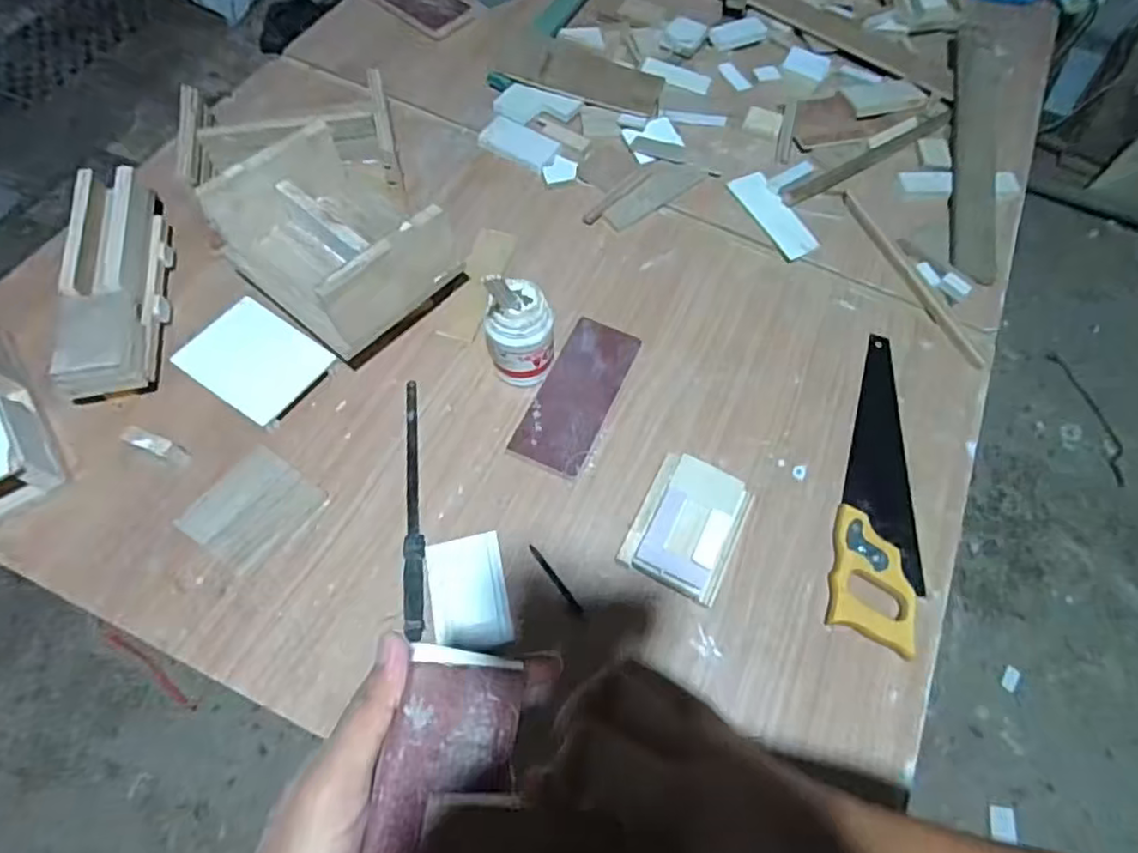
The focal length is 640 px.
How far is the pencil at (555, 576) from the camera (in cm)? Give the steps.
Edges: (529, 544), (581, 615)
Actual size across the view: about 9.7 cm
Size in the image = sqrt((581 - 529)^2 + (615 - 544)^2) = 88 px
Depth = focal length * actual size / size in the image = 640 * 9.7 / 88 = 70.5 cm
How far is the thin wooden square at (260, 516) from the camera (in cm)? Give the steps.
Edges: (207, 551), (298, 471)
Actual size across the view: about 13.2 cm
Size in the image = sqrt((298 - 207)^2 + (551 - 471)^2) = 121 px
Depth = focal length * actual size / size in the image = 640 * 13.2 / 121 = 69.8 cm
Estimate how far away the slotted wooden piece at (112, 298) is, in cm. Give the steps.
Edges: (127, 165), (103, 399)
Actual size across the view: about 28.1 cm
Size in the image = sqrt((127 - 103)^2 + (399 - 165)^2) = 235 px
Depth = focal length * actual size / size in the image = 640 * 28.1 / 235 = 76.5 cm
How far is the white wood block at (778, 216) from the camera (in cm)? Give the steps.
Edges: (741, 176), (806, 256)
Actual size across the view: about 15.8 cm
Size in the image = sqrt((806 - 741)^2 + (256 - 176)^2) = 103 px
Depth = focal length * actual size / size in the image = 640 * 15.8 / 103 = 98.2 cm
